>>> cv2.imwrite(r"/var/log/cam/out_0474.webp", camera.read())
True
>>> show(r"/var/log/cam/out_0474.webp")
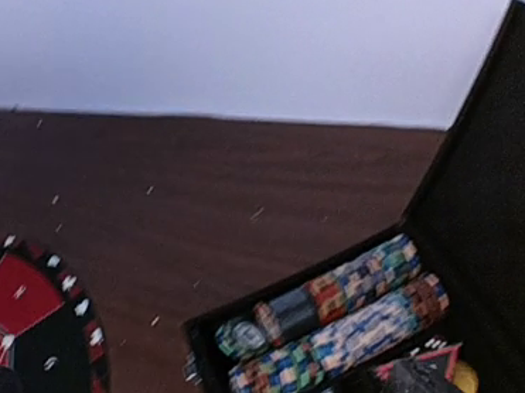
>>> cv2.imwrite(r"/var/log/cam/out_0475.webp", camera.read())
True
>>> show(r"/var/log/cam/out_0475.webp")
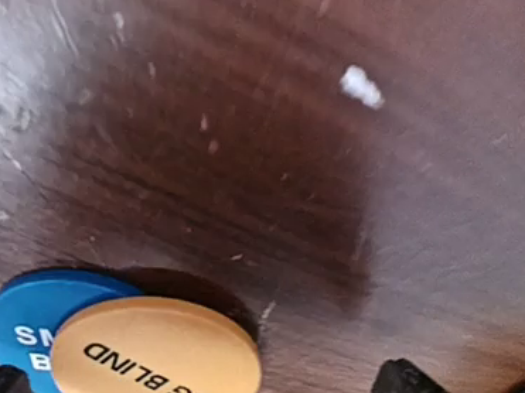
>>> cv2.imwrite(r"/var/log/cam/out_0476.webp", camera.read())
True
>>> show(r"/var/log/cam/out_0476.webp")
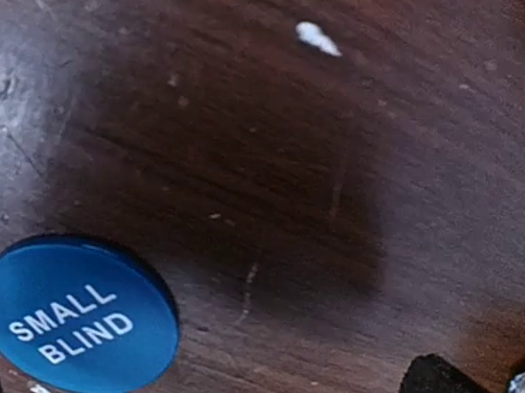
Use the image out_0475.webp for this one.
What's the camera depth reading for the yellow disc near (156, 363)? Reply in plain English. Somewhere near 10.0 centimeters.
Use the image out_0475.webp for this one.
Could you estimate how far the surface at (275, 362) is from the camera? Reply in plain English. Estimated at 11.5 centimeters.
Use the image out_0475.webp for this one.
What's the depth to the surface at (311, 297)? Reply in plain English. 10.4 centimeters from the camera.
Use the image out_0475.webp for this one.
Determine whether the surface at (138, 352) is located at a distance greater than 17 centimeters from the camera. no
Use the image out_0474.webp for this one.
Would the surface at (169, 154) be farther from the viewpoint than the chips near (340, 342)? yes
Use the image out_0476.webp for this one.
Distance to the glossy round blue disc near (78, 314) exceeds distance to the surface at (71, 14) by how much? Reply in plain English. That's about 2.8 centimeters.
